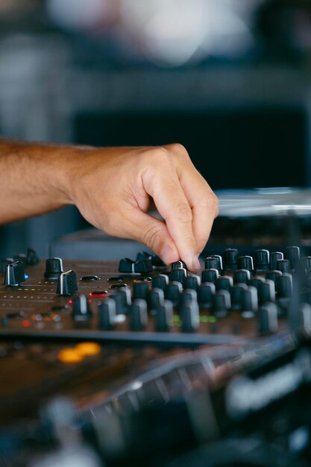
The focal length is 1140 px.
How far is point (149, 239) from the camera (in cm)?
92.6
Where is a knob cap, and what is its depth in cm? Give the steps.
Location: (107, 315)
Opposite edges: (105, 330), (109, 298)
Apparent size = sqrt((109 - 105)**2 + (330 - 298)**2) = 32 px
True size ~ 1.9 cm
Distance from the camera = focal length * true size / apparent size = 1140 * 1.9 / 32 = 67.7 cm
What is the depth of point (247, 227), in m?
1.150
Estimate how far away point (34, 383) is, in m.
0.624
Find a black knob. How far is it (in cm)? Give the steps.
Location: (135, 266)
Opposite edges: (118, 265), (151, 266)
Apparent size = sqrt((151 - 118)**2 + (266 - 265)**2) = 33 px
True size ~ 2.6 cm
Distance from the camera = focal length * true size / apparent size = 1140 * 2.6 / 33 = 89.8 cm
